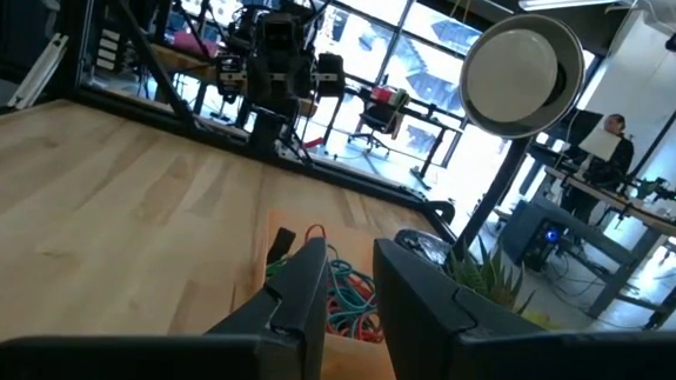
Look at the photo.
hey which is further back, pixel (657, 68) or pixel (42, 274) Pixel (657, 68).
What's the z-distance of pixel (501, 219) from the camera? I need it in feet. Approximately 12.5 ft.
Quick check: how far is pixel (501, 219) from pixel (363, 61)? I need it in feet. Approximately 7.3 ft.
quick q: pixel (588, 248) under 20 ft from the cam? Yes.
What distance separates pixel (363, 61) from the camera? I need it in feet. Approximately 14.0 ft.
Estimate how far from the lens pixel (674, 75) is. I need it in feet. Approximately 12.6 ft.
please estimate depth for pixel (37, 311)
I need it in feet. Approximately 0.9 ft.
Compute the norm of the vector from pixel (42, 274) to pixel (674, 75). I need it in feet. Approximately 16.8 ft.
